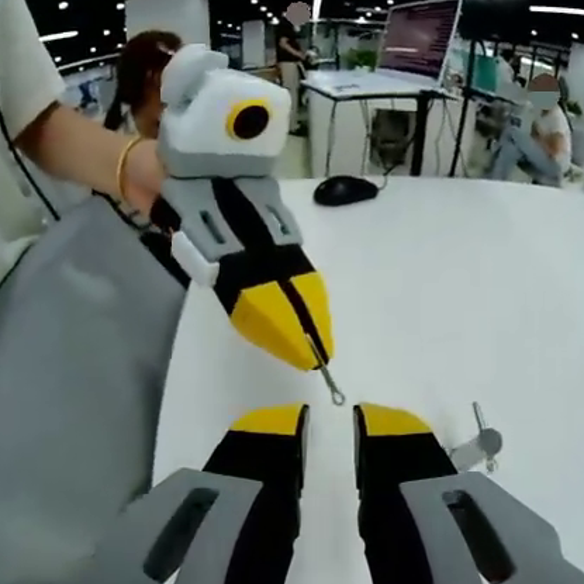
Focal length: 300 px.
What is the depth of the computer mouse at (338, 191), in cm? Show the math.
Physical size ≈ 10.9 cm
Opposite edges: (315, 191), (379, 191)
Size in pixels = 379 - 315 = 64 px
Distance from the camera = focal length · physical size / size in pixels = 300 · 10.9 / 64 = 51.1 cm
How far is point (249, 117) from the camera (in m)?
0.15
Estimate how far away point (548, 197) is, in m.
0.55
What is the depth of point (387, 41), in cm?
66.8
